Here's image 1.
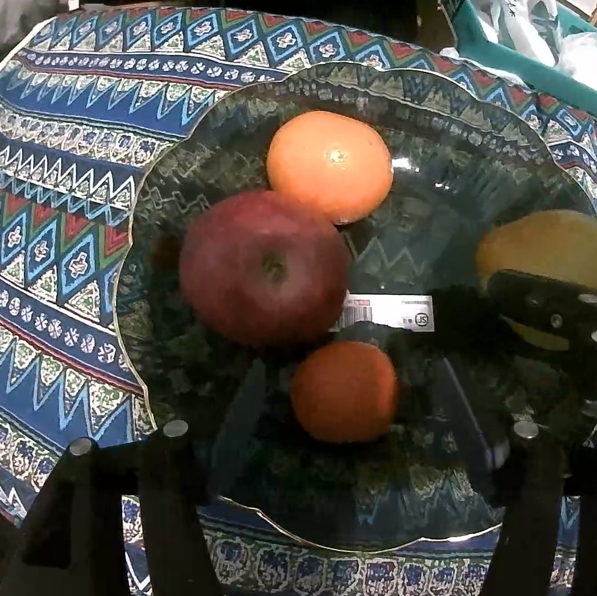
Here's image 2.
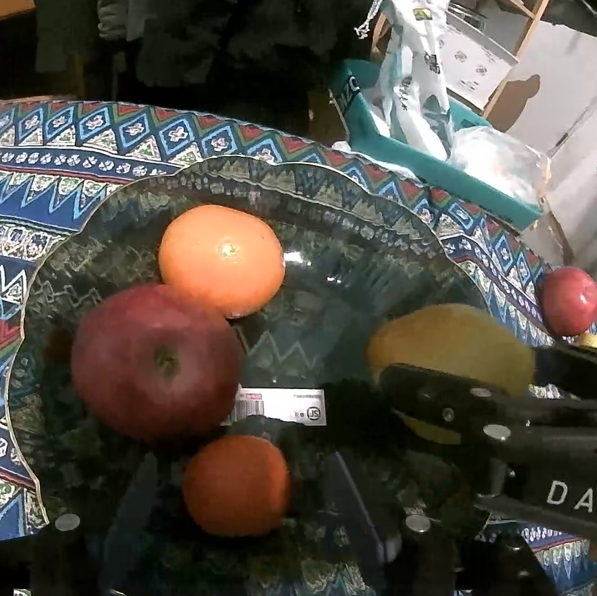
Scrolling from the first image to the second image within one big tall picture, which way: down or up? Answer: up
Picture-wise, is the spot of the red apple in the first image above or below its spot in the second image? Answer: above
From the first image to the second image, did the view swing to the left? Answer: no
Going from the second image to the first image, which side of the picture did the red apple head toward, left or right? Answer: right
